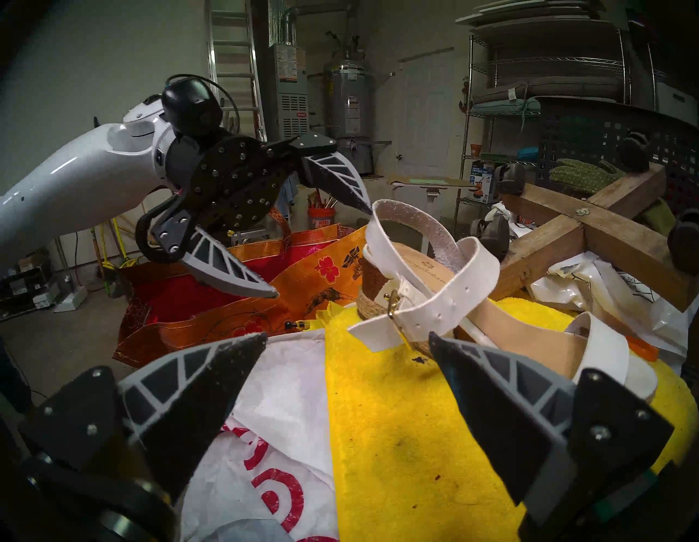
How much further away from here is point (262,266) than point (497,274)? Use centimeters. about 30.6 centimeters
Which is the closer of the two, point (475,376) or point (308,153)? point (475,376)
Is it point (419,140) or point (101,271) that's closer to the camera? point (101,271)
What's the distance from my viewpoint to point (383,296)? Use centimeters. about 20.9 centimeters
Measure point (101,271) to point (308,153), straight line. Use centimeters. about 300.1 centimeters
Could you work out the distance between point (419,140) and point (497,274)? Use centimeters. about 323.7 centimeters
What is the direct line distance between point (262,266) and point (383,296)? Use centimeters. about 30.6 centimeters
